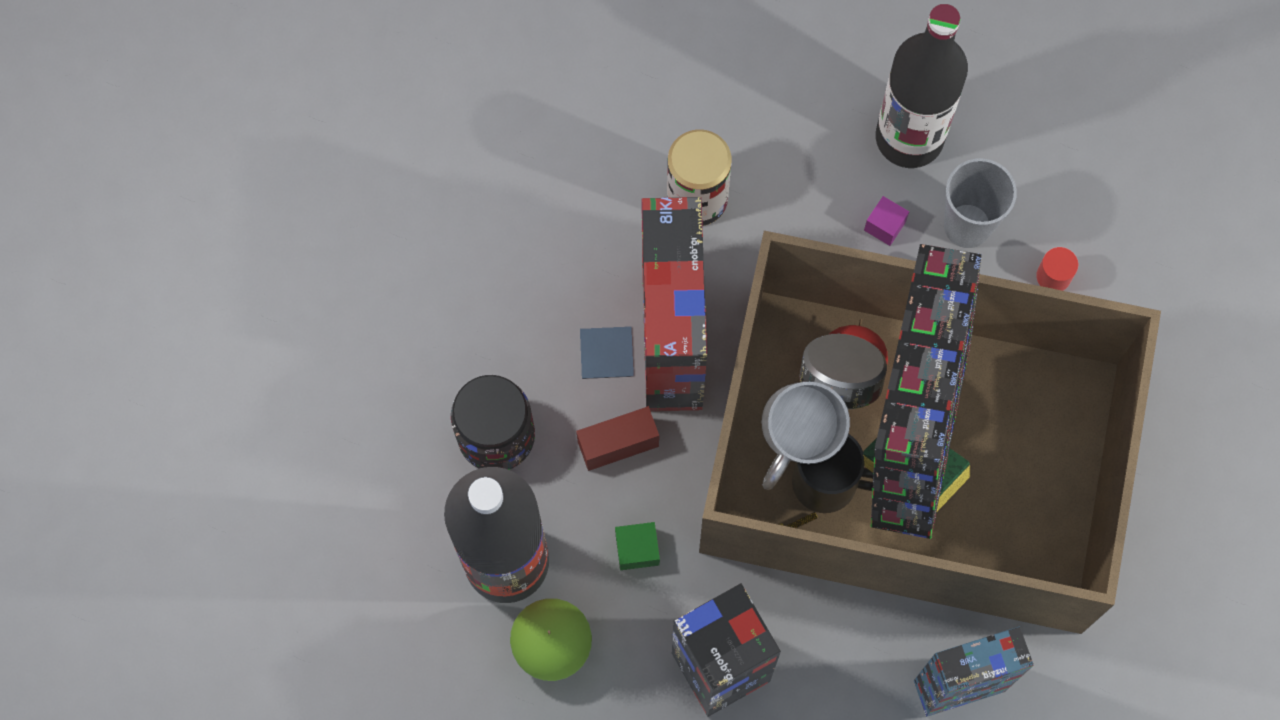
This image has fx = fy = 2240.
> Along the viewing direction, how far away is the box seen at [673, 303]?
It's about 7 ft away.
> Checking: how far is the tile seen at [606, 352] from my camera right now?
Somewhere near 8 ft.
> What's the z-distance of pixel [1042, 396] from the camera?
Roughly 8 ft.
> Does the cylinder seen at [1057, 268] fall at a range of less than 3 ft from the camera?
Nope.
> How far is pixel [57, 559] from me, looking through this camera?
It's roughly 8 ft from the lens.
